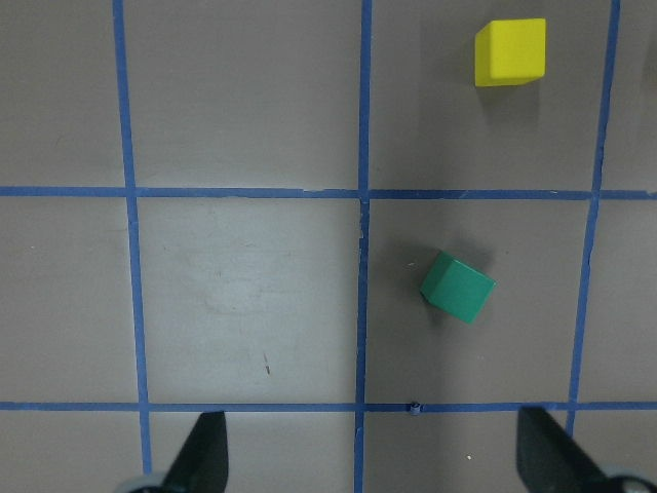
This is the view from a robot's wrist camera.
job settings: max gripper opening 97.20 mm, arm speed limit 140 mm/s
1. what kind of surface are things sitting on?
a flat grey surface with blue lines forming a grid.
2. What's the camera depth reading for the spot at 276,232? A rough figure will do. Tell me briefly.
Somewhere near 50cm.
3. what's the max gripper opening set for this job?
97.20 mm
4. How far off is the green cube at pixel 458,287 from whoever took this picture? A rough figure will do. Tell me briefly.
About 45cm.
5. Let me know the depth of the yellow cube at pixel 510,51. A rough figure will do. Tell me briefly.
42cm or so.
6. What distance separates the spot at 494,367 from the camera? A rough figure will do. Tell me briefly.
Estimated at 53cm.
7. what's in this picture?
a yellow block and a green block sit on a grey surface marked with a grid of blue lines, with dark gripper fingers at the bottom edge.
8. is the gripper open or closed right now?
it's open
